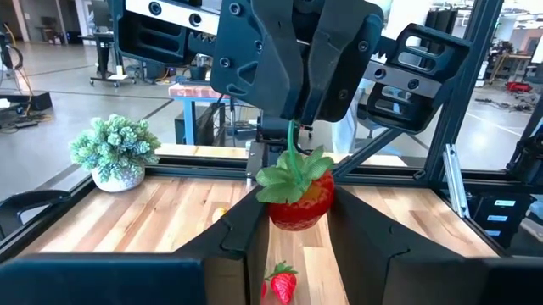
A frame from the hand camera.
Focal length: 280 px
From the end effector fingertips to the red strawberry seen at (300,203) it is 13 mm.
